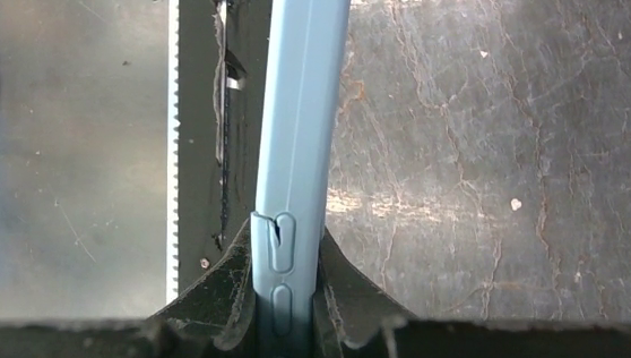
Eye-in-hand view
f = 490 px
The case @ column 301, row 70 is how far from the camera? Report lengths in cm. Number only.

7.5

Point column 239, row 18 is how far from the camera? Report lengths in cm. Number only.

40.1

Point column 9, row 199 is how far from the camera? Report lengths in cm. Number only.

58.1

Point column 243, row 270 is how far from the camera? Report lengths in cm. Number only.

10.2

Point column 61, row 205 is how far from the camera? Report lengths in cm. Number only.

53.2

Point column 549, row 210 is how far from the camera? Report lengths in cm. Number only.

30.8

